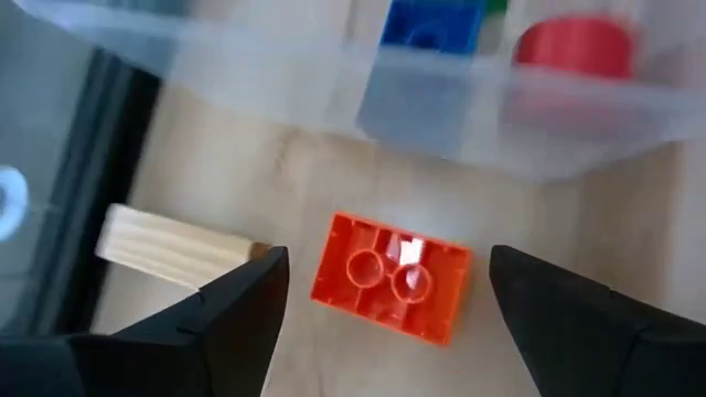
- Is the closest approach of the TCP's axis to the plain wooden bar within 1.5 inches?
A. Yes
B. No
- B.
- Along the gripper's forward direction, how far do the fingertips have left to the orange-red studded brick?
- 0.4 inches
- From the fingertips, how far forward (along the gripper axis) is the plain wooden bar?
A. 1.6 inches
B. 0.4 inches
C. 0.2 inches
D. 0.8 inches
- A.
